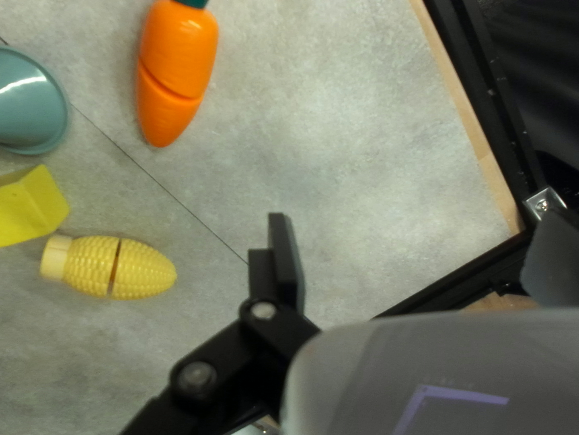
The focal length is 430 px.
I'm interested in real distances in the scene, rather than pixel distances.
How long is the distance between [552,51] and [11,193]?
3.141 feet

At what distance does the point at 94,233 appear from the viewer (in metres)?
0.26

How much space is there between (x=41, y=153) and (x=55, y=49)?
0.05m

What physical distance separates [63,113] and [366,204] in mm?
187

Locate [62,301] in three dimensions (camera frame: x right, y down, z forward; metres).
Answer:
(-0.157, 0.058, 0.287)

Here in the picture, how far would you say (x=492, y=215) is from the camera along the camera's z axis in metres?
0.32

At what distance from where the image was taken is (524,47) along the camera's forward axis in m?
0.91

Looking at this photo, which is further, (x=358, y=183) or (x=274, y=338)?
(x=358, y=183)

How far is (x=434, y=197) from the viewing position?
29.8cm

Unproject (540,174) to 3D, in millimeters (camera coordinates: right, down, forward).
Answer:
(168, -29, 306)

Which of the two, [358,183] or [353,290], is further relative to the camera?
[353,290]

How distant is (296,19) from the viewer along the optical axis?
0.711ft

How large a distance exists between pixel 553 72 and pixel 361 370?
3.054 feet

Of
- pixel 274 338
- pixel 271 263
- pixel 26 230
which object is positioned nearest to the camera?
pixel 274 338

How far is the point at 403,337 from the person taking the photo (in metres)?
0.08

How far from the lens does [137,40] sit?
0.675 ft

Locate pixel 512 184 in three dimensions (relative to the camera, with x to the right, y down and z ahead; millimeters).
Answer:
(150, -22, 308)

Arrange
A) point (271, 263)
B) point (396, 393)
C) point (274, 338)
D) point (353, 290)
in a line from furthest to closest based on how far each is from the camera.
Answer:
1. point (353, 290)
2. point (271, 263)
3. point (274, 338)
4. point (396, 393)

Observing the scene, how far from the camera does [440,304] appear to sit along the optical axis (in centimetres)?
34.0

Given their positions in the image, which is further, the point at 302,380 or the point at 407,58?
the point at 407,58

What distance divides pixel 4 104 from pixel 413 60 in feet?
0.68

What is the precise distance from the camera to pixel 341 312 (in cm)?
34.7

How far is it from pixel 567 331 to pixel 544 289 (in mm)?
77
